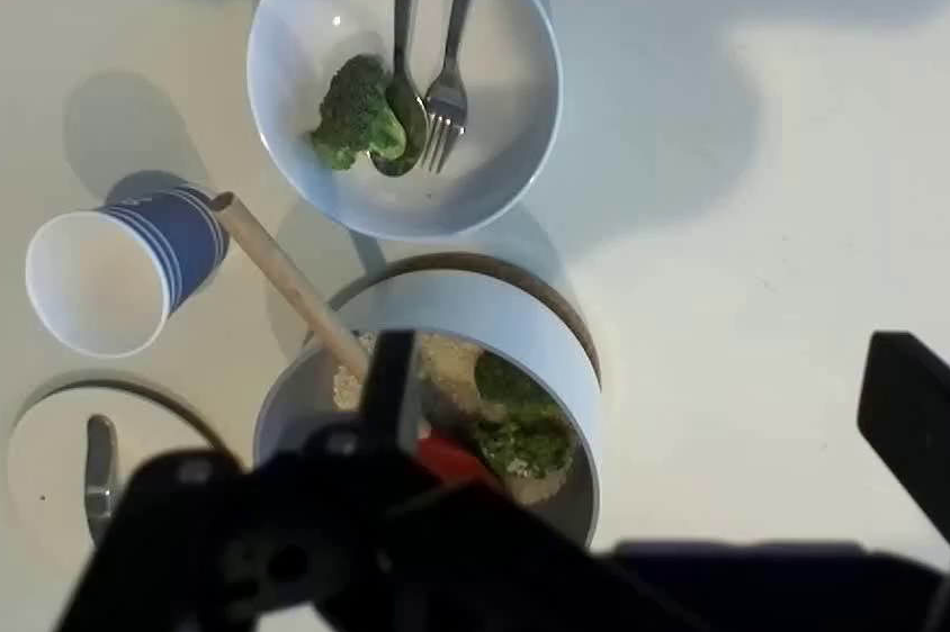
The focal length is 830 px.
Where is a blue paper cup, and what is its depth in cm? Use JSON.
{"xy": [123, 258], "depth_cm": 46.1}
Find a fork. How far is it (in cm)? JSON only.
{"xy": [448, 89], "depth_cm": 49.9}
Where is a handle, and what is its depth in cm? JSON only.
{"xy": [243, 226], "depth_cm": 35.5}
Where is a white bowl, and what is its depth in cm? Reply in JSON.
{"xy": [323, 10], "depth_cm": 49.9}
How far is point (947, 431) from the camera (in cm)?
13.0
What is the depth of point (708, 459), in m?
0.561
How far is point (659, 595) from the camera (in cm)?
8.0
